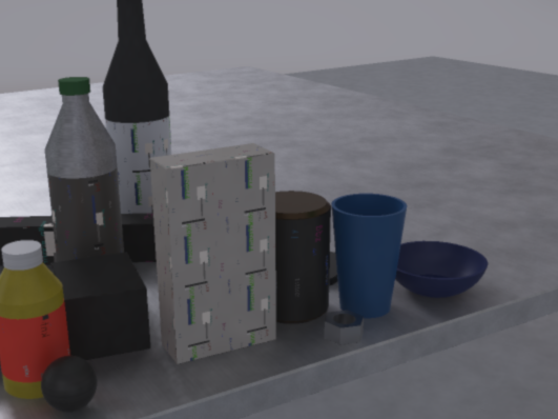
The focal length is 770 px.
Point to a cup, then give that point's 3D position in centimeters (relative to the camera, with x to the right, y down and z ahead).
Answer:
(367, 251), at (8.0, 3.8, 70.4)

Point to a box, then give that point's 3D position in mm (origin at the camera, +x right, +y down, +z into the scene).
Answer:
(104, 305), at (-149, 82, 645)

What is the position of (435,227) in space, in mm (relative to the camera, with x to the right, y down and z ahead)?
(193, 23, 965)

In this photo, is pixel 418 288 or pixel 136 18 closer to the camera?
pixel 418 288

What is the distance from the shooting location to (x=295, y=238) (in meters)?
0.690

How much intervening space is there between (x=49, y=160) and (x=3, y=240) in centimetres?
16.9

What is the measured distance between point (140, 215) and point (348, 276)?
0.276 metres

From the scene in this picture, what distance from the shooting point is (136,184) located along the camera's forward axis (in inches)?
34.71

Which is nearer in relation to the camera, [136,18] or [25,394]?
[25,394]

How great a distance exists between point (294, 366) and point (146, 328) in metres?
0.134

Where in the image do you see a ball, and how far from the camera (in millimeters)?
(68, 383), 559 millimeters

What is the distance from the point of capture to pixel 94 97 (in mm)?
1824

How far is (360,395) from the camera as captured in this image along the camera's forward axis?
5.745 ft

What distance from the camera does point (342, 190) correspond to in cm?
111.4

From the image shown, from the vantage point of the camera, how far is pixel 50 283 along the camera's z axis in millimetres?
589

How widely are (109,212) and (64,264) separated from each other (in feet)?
0.244

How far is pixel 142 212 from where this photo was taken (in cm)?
89.3

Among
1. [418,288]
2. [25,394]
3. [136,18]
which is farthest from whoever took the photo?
[136,18]

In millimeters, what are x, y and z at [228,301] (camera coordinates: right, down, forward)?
(-43, 79, 656)

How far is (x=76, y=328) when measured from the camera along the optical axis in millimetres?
642
